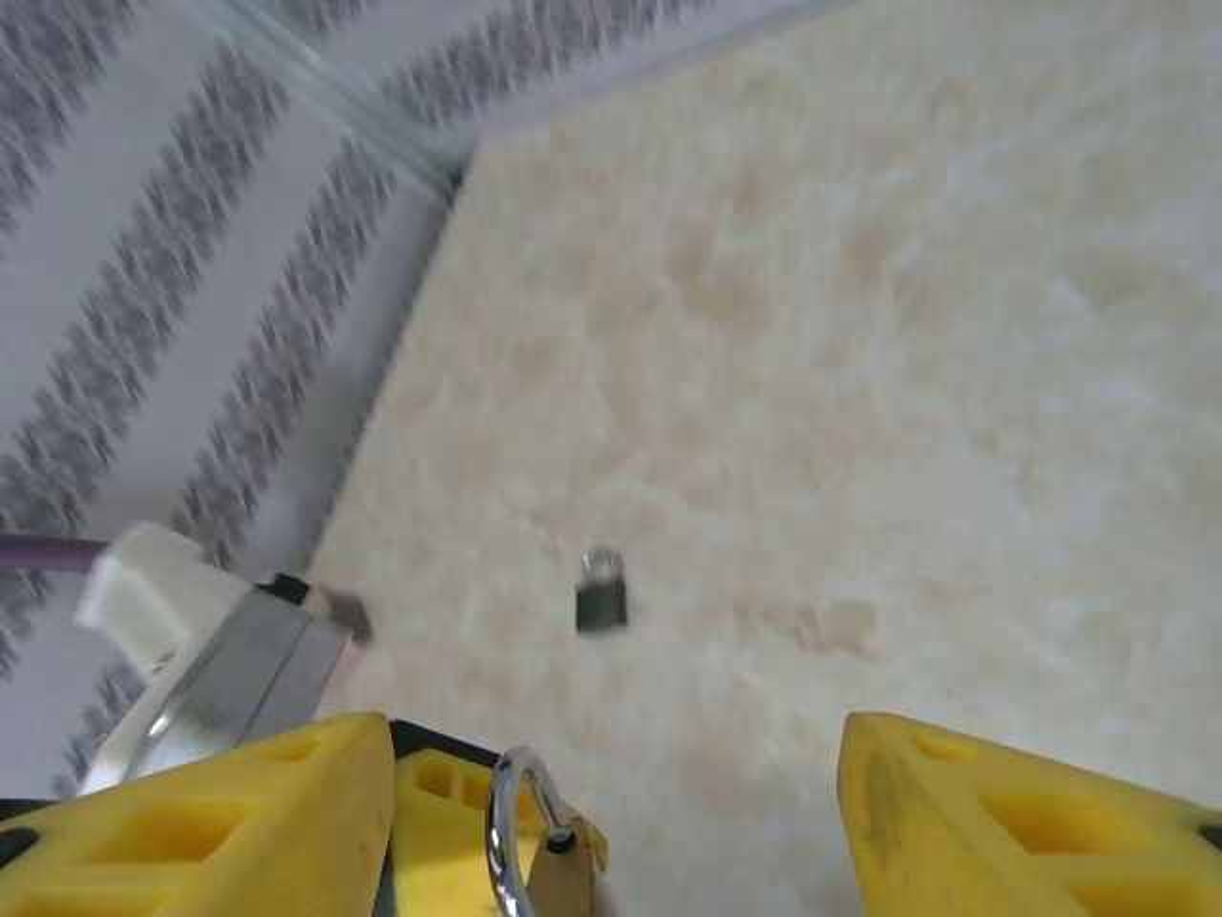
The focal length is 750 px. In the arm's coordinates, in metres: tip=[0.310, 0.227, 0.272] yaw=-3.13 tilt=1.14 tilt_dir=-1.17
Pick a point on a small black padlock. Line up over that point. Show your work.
Small black padlock: at (600, 591)
Where the gripper would land: (1078, 854)
Gap right in the image ≈ -0.207 m
Gap up in the image ≈ 0.148 m
Image right, in the arm's axes = (cos(yaw), sin(yaw)) = (cos(-3.13), sin(-3.13)) = (-1.000, -0.012)
Image up, in the arm's axes = (-sin(yaw), cos(yaw)) = (0.012, -1.000)
Move = gap right × image right + gap up × image up = -0.207 × (-1.000, -0.012) + 0.148 × (0.012, -1.000) = (0.209, -0.146) m
Target = tip + move = (0.310, 0.227) + (0.209, -0.146) = (0.519, 0.081) m
Length of the move = √(0.209² + (-0.146)²) = 0.255 m
Lined up before the move (within 0.02 m)? 0.255 ≥ 0.02, so no
